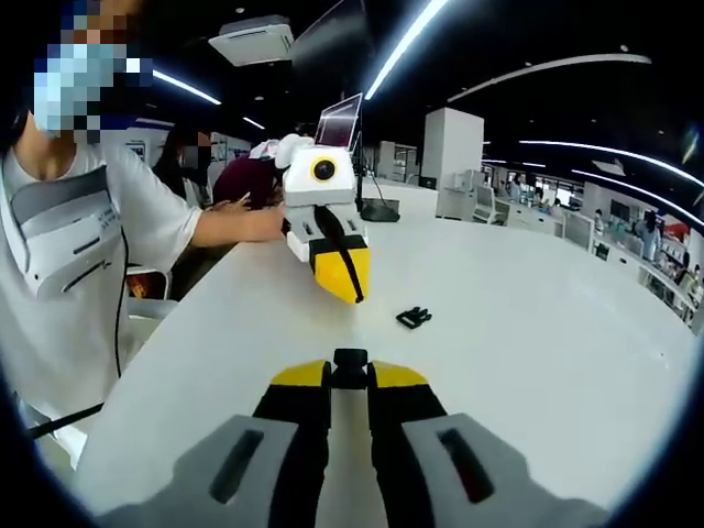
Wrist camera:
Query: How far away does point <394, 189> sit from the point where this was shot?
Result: Approx. 202.8 cm.
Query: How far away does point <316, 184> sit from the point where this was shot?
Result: Approx. 23.6 cm.
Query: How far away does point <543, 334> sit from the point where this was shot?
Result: Approx. 17.9 cm.
